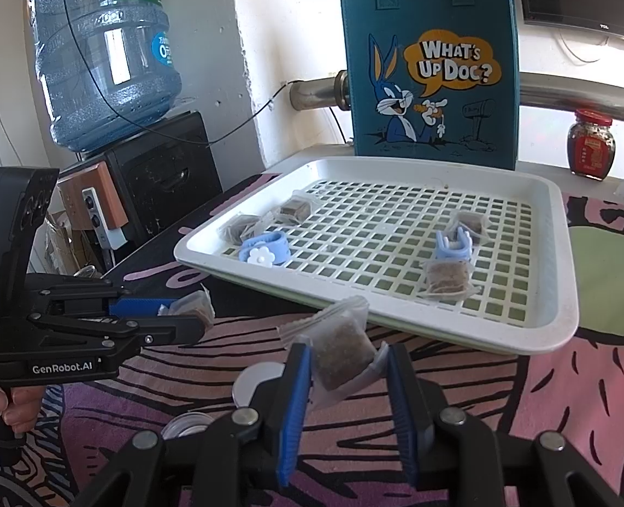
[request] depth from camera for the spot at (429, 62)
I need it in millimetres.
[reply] 406
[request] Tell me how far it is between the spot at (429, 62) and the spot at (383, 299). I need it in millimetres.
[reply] 398
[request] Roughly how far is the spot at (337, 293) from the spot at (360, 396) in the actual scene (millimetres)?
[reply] 61
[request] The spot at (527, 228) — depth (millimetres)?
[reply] 262
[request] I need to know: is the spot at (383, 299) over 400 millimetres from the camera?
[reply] no
